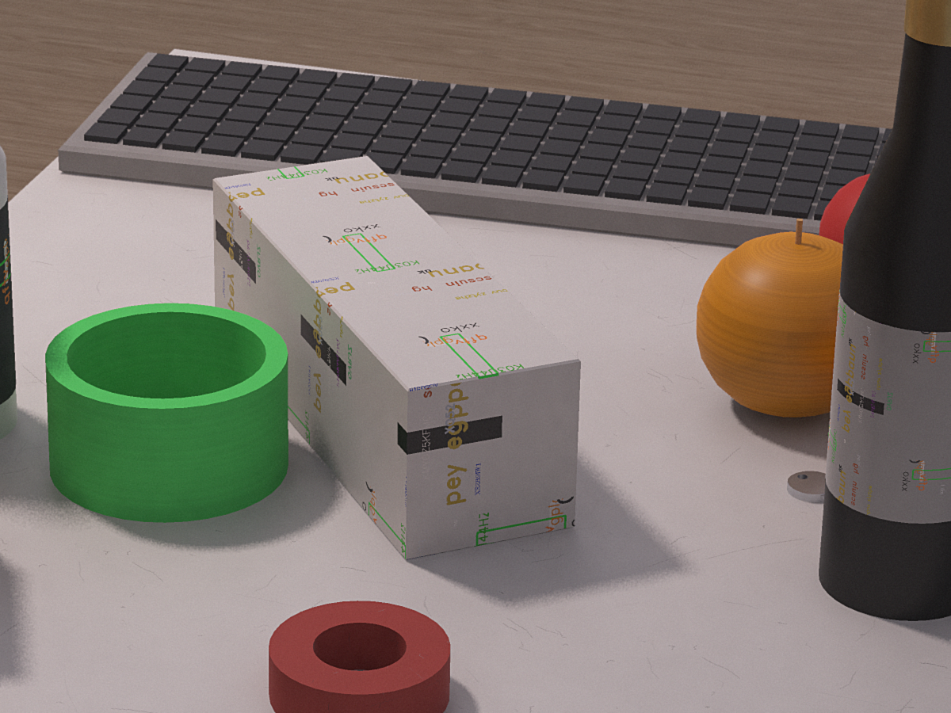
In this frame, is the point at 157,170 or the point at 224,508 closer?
the point at 224,508

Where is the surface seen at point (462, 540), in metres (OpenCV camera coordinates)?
(-0.005, 0.068, 1.237)

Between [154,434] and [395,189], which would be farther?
[395,189]

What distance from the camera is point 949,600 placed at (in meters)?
1.199

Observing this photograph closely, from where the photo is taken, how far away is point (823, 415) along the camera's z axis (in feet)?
4.411

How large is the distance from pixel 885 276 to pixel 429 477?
0.188 meters

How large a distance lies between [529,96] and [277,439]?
1.288ft

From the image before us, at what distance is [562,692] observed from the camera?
3.773 feet

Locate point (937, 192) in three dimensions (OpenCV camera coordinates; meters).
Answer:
(0.157, -0.056, 1.135)

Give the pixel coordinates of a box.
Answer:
(402,356)

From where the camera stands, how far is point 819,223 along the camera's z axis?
1484 millimetres

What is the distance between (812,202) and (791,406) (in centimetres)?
20.9

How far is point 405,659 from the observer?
3.709 feet

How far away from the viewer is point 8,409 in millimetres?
1311

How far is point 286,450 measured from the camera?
128.5 cm

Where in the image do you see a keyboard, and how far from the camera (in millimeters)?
[479,148], 1547 millimeters

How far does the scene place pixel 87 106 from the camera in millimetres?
3301

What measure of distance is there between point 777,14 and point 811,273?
90.81 inches

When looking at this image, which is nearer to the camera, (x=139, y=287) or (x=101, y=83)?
(x=139, y=287)
